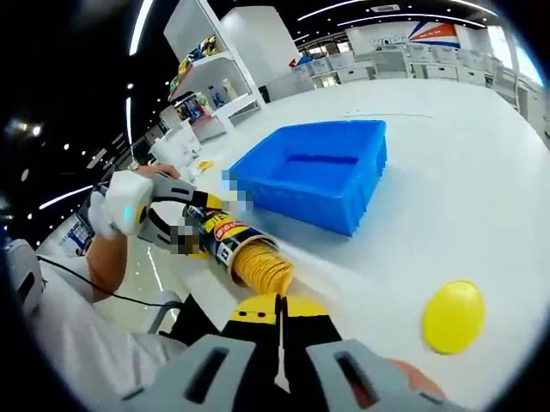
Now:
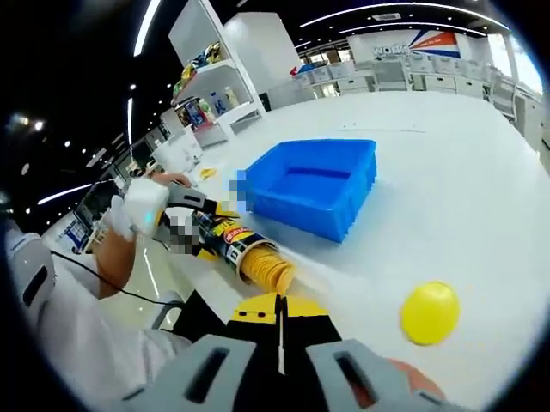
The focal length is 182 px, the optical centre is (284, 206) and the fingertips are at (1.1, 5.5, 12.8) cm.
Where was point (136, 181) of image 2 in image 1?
[118, 175]
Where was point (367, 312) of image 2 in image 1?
[381, 317]
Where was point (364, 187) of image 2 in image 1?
[374, 173]
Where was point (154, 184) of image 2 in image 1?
[136, 177]
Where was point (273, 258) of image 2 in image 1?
[270, 257]
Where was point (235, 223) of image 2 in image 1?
[227, 217]
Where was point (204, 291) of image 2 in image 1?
[198, 294]
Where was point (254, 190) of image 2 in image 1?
[252, 179]
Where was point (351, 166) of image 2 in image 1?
[358, 150]
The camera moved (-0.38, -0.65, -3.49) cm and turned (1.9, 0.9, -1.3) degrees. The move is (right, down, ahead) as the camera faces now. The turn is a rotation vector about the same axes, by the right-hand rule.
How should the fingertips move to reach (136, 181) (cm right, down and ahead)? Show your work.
Same point in image 1: (118, 175)
Lens distortion: too large to triangulate
Depth ≈ 18.6 cm
Right of the camera ≈ -20.5 cm
Down from the camera ≈ -3.5 cm
Offset = (right, down, depth) - fingertips = (-20.5, -3.5, 18.6) - (1.1, 5.5, 12.8) = (-21.6, -9.0, 5.8) cm
Would the fingertips close on that exact spot? no
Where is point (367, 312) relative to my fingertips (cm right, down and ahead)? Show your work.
Same point in image 1: (381, 317)
Lens distortion: too large to triangulate
Depth ≈ 15.8 cm
Right of the camera ≈ 9.0 cm
Down from the camera ≈ 11.5 cm
Offset = (right, down, depth) - fingertips = (9.0, 11.5, 15.8) - (1.1, 5.5, 12.8) = (7.9, 6.0, 3.0) cm
Would the fingertips close on that exact spot? no
